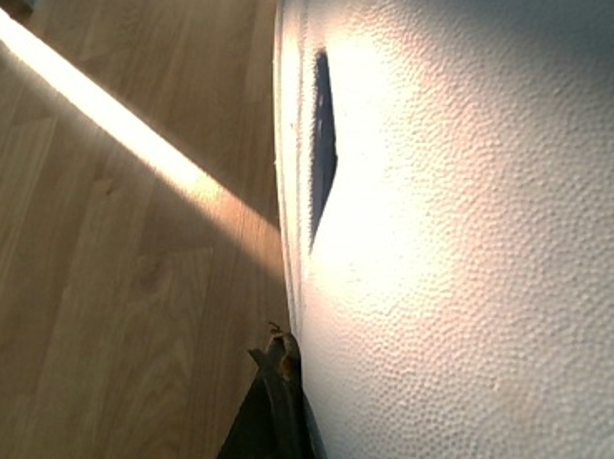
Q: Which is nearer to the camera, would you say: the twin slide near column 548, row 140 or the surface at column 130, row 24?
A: twin slide near column 548, row 140
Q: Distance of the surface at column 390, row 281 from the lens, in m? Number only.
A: 0.071
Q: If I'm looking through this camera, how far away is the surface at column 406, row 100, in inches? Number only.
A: 2.8
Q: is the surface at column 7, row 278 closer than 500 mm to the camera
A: No.
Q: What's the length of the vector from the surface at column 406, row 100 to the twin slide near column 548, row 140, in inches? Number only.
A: 0.6
